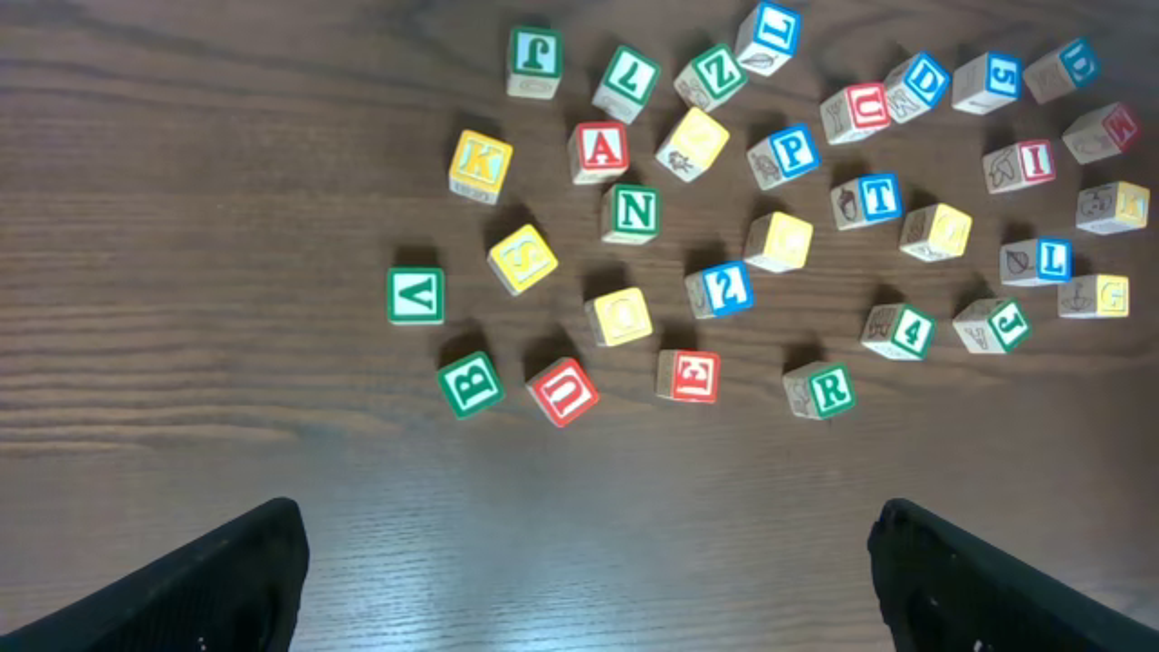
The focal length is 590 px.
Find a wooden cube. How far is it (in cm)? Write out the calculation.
Location: (480, 162)
Endpoints: (468, 198), (488, 138)
Size in pixels = √((488 − 468)² + (198 − 138)²) = 63 px
Real size ≈ 3.7 cm
Depth = focal length × real size / size in pixels = 590 × 3.7 / 63 = 34.7 cm
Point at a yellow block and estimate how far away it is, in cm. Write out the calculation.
Location: (520, 256)
Endpoints: (500, 274), (546, 243)
Size in pixels = √((546 − 500)² + (274 − 243)²) = 55 px
Real size ≈ 3.3 cm
Depth = focal length × real size / size in pixels = 590 × 3.3 / 55 = 35.4 cm
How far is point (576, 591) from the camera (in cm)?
36.9
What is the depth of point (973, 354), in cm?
44.1
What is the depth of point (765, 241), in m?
0.375
